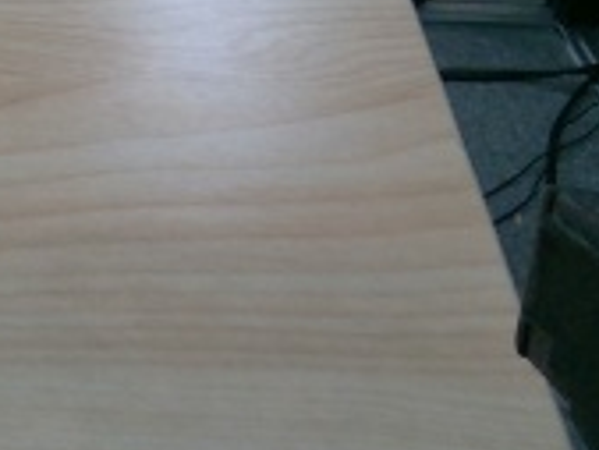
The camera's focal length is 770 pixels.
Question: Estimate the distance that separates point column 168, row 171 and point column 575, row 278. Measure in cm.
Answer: Estimated: 10.9 cm.

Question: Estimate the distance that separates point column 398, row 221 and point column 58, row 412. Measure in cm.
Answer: Estimated: 8.7 cm.

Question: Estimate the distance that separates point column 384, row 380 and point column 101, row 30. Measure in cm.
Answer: Estimated: 12.4 cm.

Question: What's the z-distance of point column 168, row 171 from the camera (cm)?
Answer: About 17.9 cm.

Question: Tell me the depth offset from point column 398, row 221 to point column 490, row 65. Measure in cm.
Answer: 119.4 cm farther.

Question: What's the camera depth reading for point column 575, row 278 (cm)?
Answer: The camera is 9.0 cm from point column 575, row 278.

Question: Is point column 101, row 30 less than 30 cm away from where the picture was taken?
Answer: Yes.

